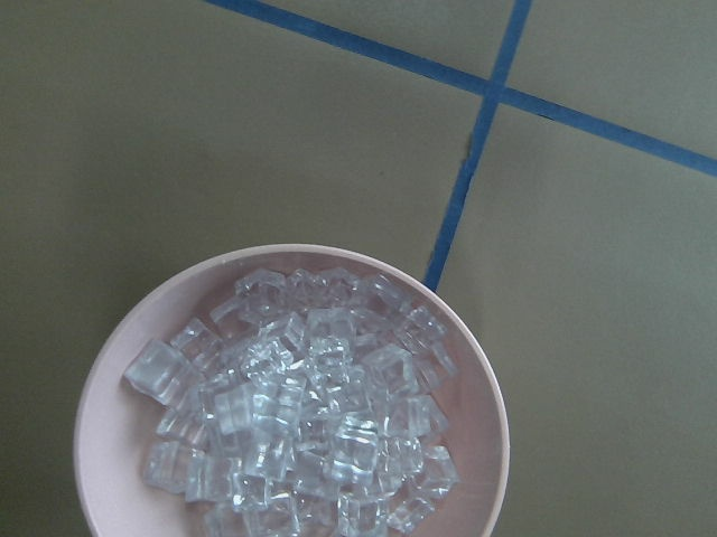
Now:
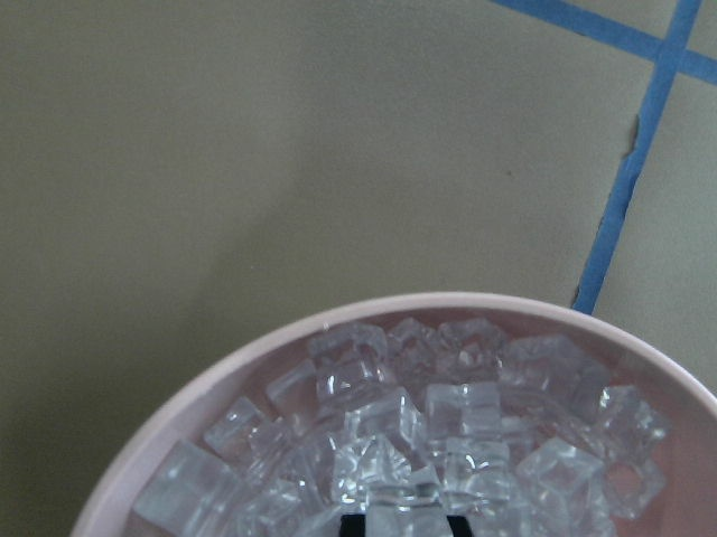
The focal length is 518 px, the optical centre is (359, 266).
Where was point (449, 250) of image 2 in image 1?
[342, 226]
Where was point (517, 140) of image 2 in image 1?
[386, 151]
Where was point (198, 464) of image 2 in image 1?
[165, 354]
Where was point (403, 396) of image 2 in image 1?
[293, 317]
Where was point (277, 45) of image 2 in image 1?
[221, 88]
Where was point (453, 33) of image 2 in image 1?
[341, 78]
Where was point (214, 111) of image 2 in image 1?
[179, 132]
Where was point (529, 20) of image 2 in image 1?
[393, 69]
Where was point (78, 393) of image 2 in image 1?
[91, 322]
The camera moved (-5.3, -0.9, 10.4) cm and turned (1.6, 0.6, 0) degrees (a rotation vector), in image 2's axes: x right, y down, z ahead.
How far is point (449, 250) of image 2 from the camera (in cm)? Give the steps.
Match in image 1: (342, 226)
Lens distortion: small
Without the rotation = (342, 226) rotated by (-1.6, -0.6, 0) degrees = (337, 241)
Disparity in x = 337 − 449 = -112 px
Pixels from centre = 337 − 359 = -22 px
Depth = (focal length × move right − pixels from centre × move ahead) ÷ disparity = (518 × (-5.3) − (-22) × 10.4) ÷ (-112) = (-2745.4 − (-228.8)) ÷ (-112) = -2516.6 ÷ (-112) = 22.5 cm
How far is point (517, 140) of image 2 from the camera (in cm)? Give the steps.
Match in image 1: (386, 151)
Lens distortion: small
Without the rotation = (386, 151) rotated by (-1.6, -0.6, 0) degrees = (380, 166)
Disparity in x = 380 − 517 = -137 px
Pixels from centre = 380 − 359 = 21 px
Depth = (focal length × move right − pixels from centre × move ahead) ÷ disparity = (518 × (-5.3) − 21 × 10.4) ÷ (-137) = (-2745.4 − 218.4) ÷ (-137) = -2963.8 ÷ (-137) = 21.6 cm
